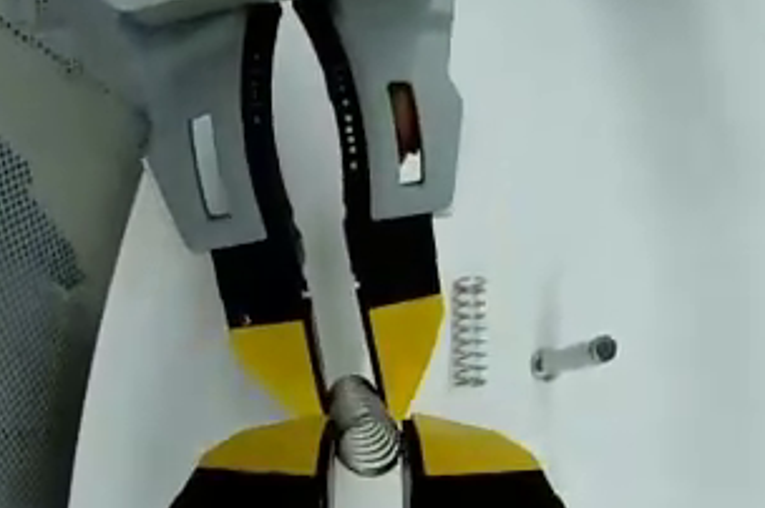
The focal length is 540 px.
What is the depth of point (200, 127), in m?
0.129
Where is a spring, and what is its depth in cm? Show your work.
Position in the image: (466, 287)
Edge pixels: (469, 277), (469, 386)
Span in pixels = 386 − 277 = 109 px
Physical span ≈ 5.2 cm
Distance from the camera = focal length × physical span / span in pixels = 540 × 5.2 / 109 = 25.8 cm
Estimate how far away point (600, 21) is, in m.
0.349
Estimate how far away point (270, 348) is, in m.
0.137
